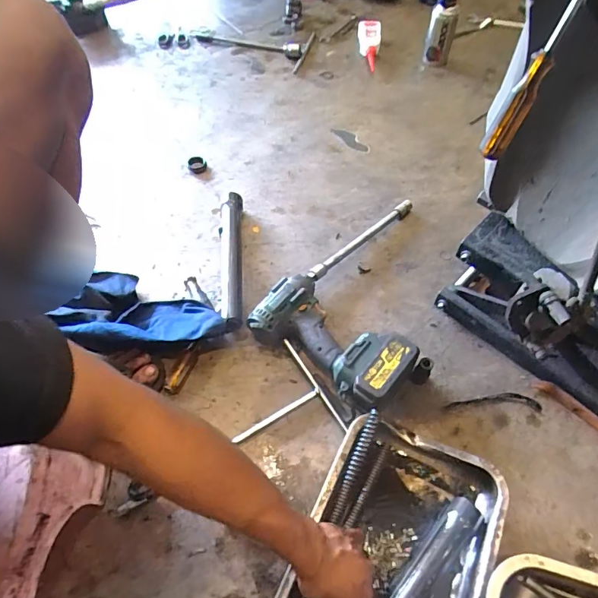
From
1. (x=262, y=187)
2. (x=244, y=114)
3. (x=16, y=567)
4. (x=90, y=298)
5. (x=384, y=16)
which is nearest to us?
(x=16, y=567)

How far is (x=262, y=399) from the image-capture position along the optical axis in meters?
0.686

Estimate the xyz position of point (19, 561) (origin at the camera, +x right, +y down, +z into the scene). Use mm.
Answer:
(-284, 267, 457)

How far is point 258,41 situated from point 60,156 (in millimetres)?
1021

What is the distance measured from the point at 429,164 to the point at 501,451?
63.7cm

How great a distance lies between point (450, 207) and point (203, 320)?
563 millimetres

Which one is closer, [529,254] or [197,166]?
[529,254]

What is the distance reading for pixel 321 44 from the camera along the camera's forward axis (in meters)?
1.205

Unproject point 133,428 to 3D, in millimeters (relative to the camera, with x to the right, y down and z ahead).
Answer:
(-118, 92, 320)

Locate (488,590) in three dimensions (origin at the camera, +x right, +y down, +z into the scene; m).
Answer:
(0.216, 0.331, 0.492)

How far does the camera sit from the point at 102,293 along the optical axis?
2.410 ft

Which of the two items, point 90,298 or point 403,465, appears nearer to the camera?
point 403,465

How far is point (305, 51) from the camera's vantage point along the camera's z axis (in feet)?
3.829

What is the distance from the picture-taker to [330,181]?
0.952 metres

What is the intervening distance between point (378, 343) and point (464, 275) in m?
0.250

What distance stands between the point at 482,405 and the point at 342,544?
337 millimetres

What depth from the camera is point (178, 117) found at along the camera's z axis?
43.36 inches

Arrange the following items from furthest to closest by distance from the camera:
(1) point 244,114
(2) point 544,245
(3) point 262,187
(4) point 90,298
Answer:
(1) point 244,114
(3) point 262,187
(4) point 90,298
(2) point 544,245

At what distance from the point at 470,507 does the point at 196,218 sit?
688mm

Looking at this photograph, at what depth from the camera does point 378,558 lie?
0.556m

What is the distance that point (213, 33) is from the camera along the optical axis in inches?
52.08

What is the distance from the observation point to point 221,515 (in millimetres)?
383
